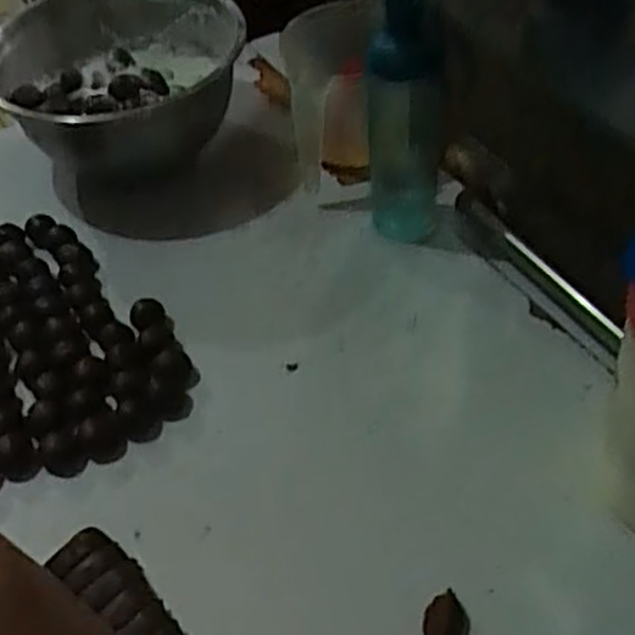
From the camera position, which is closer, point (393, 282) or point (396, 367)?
point (396, 367)

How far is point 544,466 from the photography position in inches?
26.15

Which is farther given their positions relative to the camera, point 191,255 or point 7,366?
point 191,255

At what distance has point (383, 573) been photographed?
1.994 ft

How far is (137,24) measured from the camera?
41.92 inches

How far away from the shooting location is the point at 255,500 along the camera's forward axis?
0.67 m

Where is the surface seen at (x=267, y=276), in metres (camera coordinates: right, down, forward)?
(-0.054, -0.044, 0.848)

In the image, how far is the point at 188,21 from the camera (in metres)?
1.03

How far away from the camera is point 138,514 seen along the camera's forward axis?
0.65m

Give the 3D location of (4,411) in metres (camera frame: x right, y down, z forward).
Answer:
(-0.287, 0.086, 0.719)

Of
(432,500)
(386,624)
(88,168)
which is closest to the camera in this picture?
(386,624)

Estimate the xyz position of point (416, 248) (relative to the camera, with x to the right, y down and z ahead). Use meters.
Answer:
(0.111, -0.078, 0.882)

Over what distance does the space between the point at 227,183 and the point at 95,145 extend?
0.22 metres

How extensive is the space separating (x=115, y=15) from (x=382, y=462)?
2.422ft

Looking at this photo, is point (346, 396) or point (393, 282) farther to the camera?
point (393, 282)

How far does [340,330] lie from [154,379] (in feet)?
0.63

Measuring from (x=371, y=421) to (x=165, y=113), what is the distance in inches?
15.60

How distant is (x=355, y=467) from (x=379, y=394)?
8.5cm

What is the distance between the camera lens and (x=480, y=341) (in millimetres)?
775

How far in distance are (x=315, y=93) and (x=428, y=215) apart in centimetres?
18.5

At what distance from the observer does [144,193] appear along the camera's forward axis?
101.2cm

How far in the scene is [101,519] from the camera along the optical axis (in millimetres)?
650

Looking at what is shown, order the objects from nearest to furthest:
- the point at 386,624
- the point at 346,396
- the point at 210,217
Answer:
1. the point at 386,624
2. the point at 346,396
3. the point at 210,217
